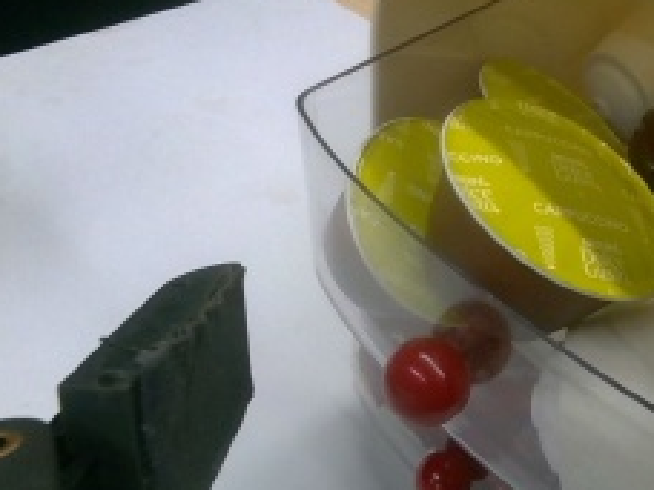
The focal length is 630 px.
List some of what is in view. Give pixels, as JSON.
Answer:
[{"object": "yellow-lidded capsule", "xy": [552, 210]}, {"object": "open drawer", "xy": [489, 388]}]

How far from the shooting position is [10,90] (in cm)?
42.3

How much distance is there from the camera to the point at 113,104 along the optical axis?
0.41 m

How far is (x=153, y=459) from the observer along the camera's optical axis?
0.07 metres

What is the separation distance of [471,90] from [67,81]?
1.095ft

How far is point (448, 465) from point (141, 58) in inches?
14.64

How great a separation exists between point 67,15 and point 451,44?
542 millimetres

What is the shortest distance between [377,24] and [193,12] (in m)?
0.40

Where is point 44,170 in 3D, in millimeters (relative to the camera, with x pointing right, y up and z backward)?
(-155, 41, -370)

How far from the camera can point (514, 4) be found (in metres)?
0.17

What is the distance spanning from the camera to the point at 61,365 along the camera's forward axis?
281 millimetres

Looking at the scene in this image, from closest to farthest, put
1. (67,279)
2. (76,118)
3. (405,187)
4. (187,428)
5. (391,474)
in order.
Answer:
(187,428) < (405,187) < (391,474) < (67,279) < (76,118)

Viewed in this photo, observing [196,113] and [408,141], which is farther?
[196,113]

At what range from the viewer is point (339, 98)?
0.15 metres

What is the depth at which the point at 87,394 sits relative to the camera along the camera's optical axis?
0.07 m

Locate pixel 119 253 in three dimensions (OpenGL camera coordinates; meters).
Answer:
(-0.102, -0.004, -0.326)

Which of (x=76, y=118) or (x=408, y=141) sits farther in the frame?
(x=76, y=118)

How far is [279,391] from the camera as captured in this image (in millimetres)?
269
